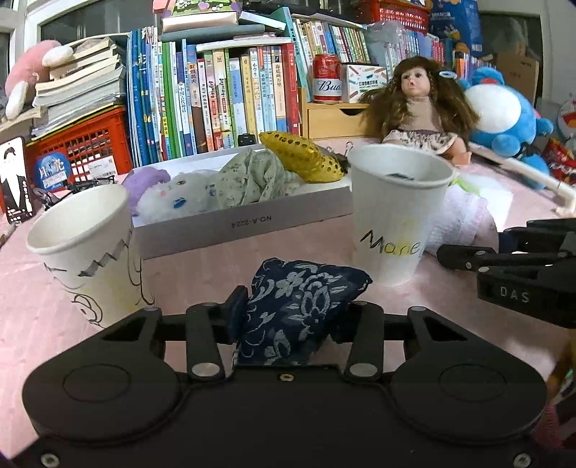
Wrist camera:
Input: The grey open box @ (245,220) — depth? (in cm) Answer in JSON.
Output: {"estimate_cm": 24.1}
Input: quick check: the green floral cloth @ (252,180) or the spot at pixel (115,76) closer to cam? Answer in JSON.
Output: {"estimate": "green floral cloth @ (252,180)"}
Input: Range to the red can @ (327,77)? (in cm) Answer in JSON.
Output: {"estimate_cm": 51.7}
